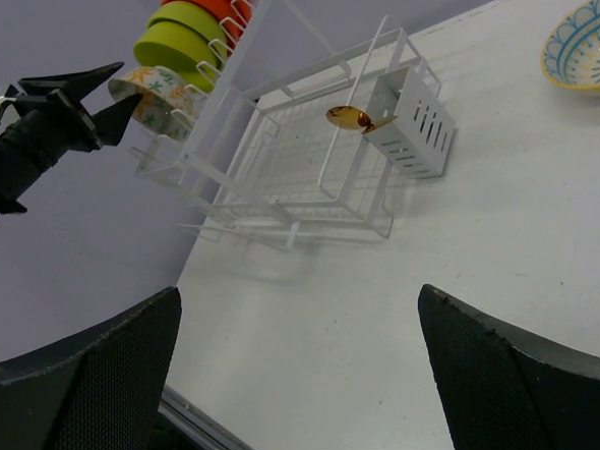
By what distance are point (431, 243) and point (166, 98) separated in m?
0.36

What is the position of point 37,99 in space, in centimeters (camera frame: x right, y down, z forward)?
(-28.8, -13.8, 44.0)

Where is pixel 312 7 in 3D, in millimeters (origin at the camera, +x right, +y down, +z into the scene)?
(23, -399, 739)

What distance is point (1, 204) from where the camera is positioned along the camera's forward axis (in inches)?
16.81

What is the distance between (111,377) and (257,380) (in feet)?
1.68

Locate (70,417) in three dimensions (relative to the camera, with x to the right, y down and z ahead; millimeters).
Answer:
(-45, 38, 77)

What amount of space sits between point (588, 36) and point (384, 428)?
46.6 centimetres

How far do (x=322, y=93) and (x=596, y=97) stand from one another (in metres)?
0.42

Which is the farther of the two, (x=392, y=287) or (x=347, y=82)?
(x=347, y=82)

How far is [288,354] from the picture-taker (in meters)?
0.55

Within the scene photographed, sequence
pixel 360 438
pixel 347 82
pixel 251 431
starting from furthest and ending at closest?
pixel 347 82 → pixel 251 431 → pixel 360 438

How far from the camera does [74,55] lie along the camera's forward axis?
2.621 feet

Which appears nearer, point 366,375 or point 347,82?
point 366,375

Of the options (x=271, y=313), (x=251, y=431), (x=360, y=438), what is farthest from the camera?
(x=271, y=313)

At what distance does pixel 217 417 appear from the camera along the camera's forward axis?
0.59 m

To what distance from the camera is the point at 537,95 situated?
18.27 inches

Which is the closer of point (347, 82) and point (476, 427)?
point (476, 427)

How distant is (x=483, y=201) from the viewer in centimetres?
44.9

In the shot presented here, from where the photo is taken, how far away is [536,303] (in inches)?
14.23

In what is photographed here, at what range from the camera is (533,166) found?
427 millimetres

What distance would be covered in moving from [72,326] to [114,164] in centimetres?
34.0

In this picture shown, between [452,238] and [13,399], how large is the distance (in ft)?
1.48

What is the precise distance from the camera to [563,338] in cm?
33.4
